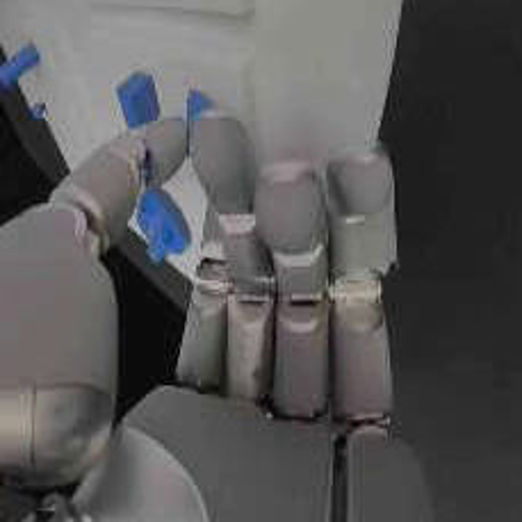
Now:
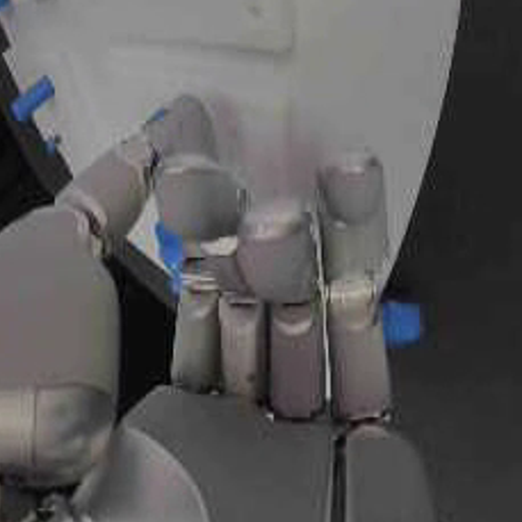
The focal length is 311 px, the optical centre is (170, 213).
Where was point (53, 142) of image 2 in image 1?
[39, 109]
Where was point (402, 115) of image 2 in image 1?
[353, 76]
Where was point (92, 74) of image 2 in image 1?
[75, 40]
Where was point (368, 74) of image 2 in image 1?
[320, 37]
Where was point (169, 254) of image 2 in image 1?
[147, 220]
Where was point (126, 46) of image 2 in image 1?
[106, 13]
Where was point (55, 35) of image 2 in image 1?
[42, 2]
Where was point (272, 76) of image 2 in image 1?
[235, 40]
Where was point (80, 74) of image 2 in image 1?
[65, 40]
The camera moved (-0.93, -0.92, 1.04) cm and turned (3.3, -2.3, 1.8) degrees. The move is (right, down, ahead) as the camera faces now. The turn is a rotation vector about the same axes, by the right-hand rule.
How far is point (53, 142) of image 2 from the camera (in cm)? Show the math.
Match in image 1: (39, 109)
Lens distortion: too large to triangulate
Estimated depth: about 31.2 cm
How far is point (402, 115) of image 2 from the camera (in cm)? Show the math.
Match in image 1: (353, 76)
Lens distortion: too large to triangulate
Estimated depth: about 8.3 cm
